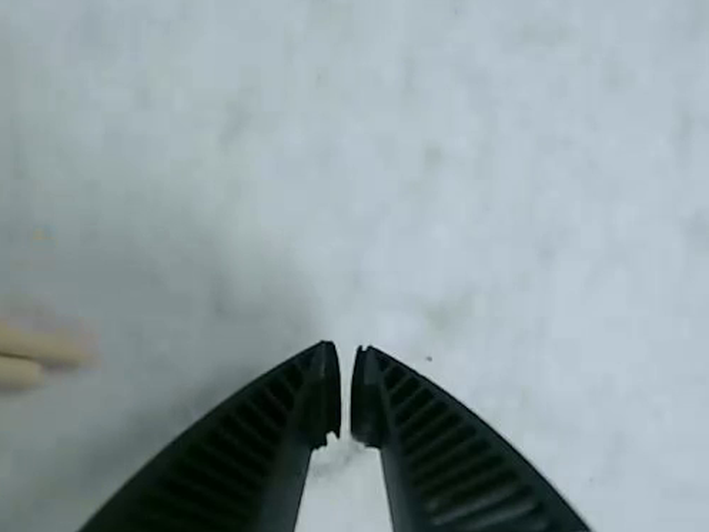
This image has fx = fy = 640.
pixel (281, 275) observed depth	6.1 inches
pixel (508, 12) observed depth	6.9 inches
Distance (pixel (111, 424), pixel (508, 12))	5.6 inches
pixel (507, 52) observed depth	6.8 inches
